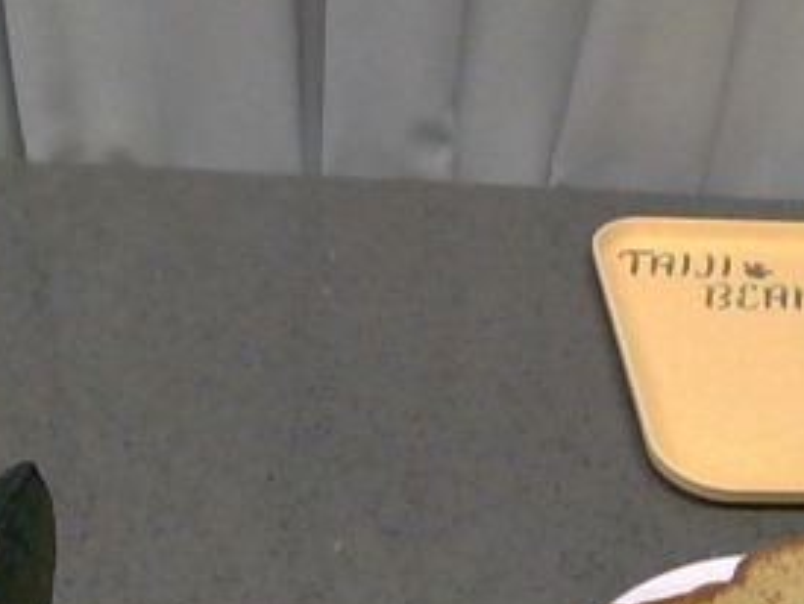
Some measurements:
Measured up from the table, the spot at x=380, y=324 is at 0.0 cm.
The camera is 34.8 cm above the table.
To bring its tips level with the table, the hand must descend 27.5 cm.
